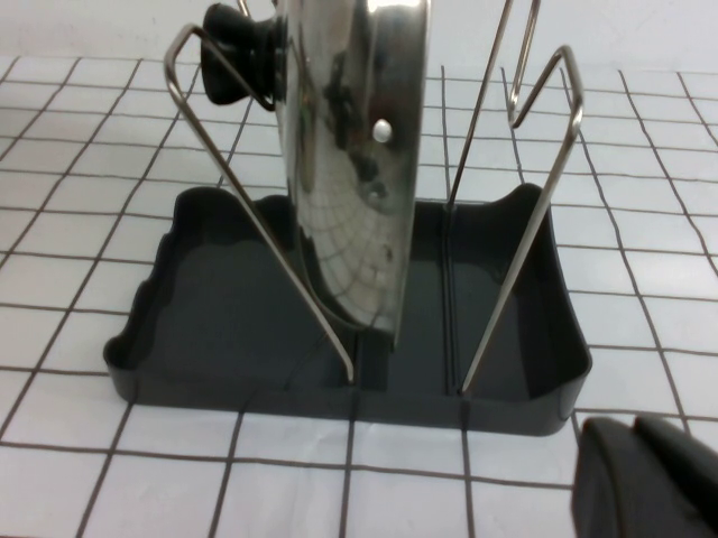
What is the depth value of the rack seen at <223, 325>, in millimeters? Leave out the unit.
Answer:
396
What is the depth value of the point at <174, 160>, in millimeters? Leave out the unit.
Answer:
505
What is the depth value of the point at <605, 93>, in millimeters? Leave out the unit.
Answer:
632
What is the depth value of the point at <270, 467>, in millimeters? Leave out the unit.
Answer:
330
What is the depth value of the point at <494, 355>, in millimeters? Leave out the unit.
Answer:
389
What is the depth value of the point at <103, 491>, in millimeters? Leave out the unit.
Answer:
317
